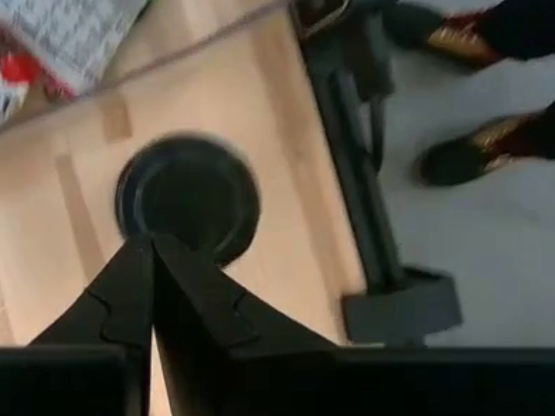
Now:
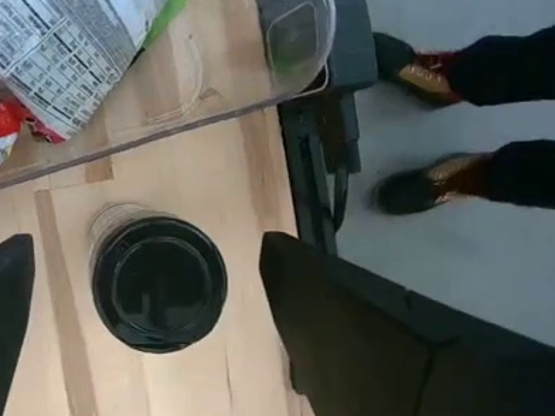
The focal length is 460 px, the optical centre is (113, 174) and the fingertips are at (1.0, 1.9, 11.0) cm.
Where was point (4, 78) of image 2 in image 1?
[9, 20]
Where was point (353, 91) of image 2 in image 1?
[376, 15]
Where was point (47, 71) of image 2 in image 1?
[51, 11]
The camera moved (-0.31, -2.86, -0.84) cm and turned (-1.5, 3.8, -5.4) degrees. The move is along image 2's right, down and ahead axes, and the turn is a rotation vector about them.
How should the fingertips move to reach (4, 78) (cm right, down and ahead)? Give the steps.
Match in image 1: (9, 20)
Lens distortion: small
With the camera's turn undone = (9, 20) rotated by (1.5, -3.8, 5.4) degrees = (-9, -7)
Shift in y = -7 - 78 = -85 px
Pixels from centre = -7 - 174 = -181 px
Depth = (focal length * move down - pixels from centre * move ahead) / shift = (460 * (-2.86) - (-181) * (-0.84)) / (-85) = (-1315.6 - 152.04) / (-85) = -1467.64 / (-85) = 17.3 cm
Right of the camera = (x - centre x) * depth / focal length = (4 - 113) * 17.3 / 460 = -4.1 cm
Down from the camera = (y - centre y) * depth / focal length = (78 - 174) * 17.3 / 460 = -3.6 cm
From the fingertips = (right, down, depth) - fingertips = (-4.1, -3.6, 17.3) - (1.0, 1.9, 11.0) = (-5.1, -5.5, 6.3) cm
Between the fingers? no
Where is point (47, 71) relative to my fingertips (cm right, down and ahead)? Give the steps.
Match in image 1: (51, 11)
Lens distortion: small
With the camera's turn undone = (51, 11) rotated by (1.5, -3.8, 5.4) degrees = (35, -11)
Shift in y = -11 - 71 = -82 px
Pixels from centre = -11 - 174 = -185 px
Depth = (focal length * move down - pixels from centre * move ahead) / shift = (460 * (-2.86) - (-185) * (-0.84)) / (-82) = (-1315.6 - 155.4) / (-82) = -1471 / (-82) = 17.9 cm
Right of the camera = (x - centre x) * depth / focal length = (47 - 113) * 17.9 / 460 = -2.6 cm
Down from the camera = (y - centre y) * depth / focal length = (71 - 174) * 17.9 / 460 = -4.0 cm
From the fingertips = (right, down, depth) - fingertips = (-2.6, -4.0, 17.9) - (1.0, 1.9, 11.0) = (-3.6, -5.9, 6.9) cm
Between the fingers? no
